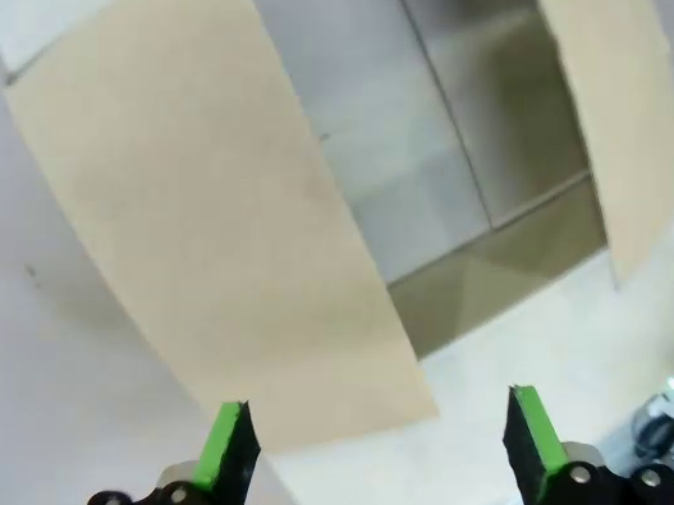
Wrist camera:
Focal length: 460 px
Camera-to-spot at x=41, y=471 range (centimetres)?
35.8 cm or so.
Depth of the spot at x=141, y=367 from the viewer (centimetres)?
I'd say 34.2 cm.
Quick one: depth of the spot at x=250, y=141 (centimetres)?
The camera is 17.5 cm from the spot at x=250, y=141.
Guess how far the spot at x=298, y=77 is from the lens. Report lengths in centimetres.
That's 29.6 cm.
